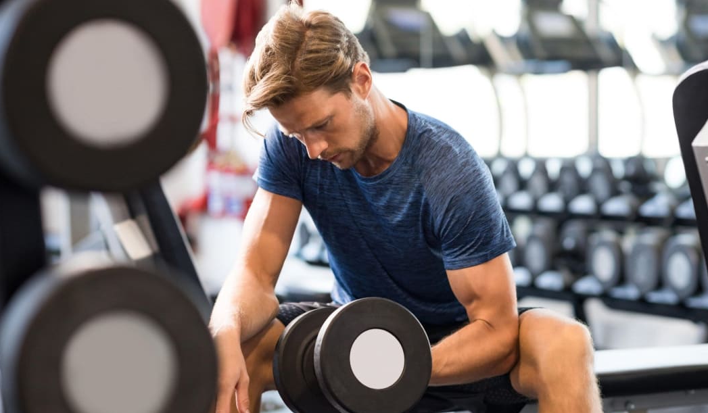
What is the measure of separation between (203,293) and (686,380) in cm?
127

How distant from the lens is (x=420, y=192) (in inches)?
66.9

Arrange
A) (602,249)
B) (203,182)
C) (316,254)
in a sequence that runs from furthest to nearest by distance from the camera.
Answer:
1. (203,182)
2. (316,254)
3. (602,249)

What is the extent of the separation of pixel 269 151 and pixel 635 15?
414 cm

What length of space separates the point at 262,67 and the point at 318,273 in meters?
4.19

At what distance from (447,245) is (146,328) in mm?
1060

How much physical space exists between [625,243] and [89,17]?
13.7 ft

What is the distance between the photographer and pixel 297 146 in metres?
1.84

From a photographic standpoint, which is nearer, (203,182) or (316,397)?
(316,397)

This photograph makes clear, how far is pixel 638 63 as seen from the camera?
17.0 feet

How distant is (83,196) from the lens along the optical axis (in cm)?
69

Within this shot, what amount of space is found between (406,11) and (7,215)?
459 cm

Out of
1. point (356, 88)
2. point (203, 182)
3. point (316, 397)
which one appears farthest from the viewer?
point (203, 182)

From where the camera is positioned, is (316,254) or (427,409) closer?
(427,409)

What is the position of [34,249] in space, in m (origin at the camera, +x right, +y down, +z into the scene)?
(-0.25, 0.03, 0.70)

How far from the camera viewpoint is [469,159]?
169cm

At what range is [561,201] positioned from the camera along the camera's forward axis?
16.2 feet

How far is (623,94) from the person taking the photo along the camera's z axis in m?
5.51

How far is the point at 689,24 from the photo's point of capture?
5019mm

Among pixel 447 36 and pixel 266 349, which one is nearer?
pixel 266 349

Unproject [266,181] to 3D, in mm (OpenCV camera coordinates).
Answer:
(-179, -51, 1849)

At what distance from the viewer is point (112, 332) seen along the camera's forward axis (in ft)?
2.08

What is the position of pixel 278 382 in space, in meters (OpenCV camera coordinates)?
(-0.12, 0.28, 1.44)
